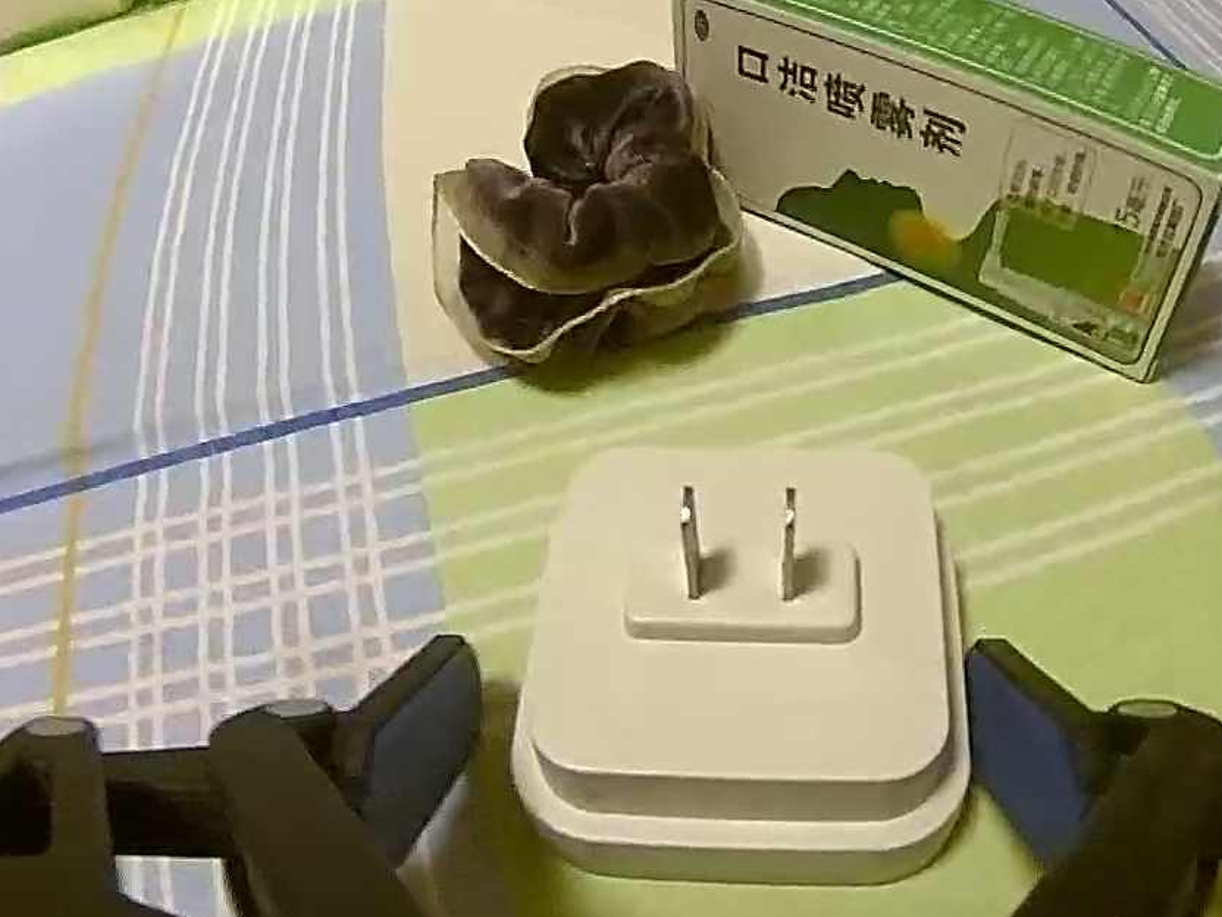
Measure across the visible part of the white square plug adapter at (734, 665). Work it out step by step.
Physical span ~ 5.6 cm
Edges: (527, 664), (960, 667)
Span in pixels = sqrt((960 - 527)**2 + (667 - 664)**2) = 433 px
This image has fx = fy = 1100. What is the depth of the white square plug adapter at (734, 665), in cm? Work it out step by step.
Distance = focal length * physical span / span in pixels = 1100 * 5.6 / 433 = 14.2 cm
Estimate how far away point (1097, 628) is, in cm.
17.5
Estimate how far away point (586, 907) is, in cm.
14.4
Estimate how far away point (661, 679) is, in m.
0.134
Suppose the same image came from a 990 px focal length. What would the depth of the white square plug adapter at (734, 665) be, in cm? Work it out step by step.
Distance = focal length * physical span / span in pixels = 990 * 5.6 / 433 = 12.8 cm
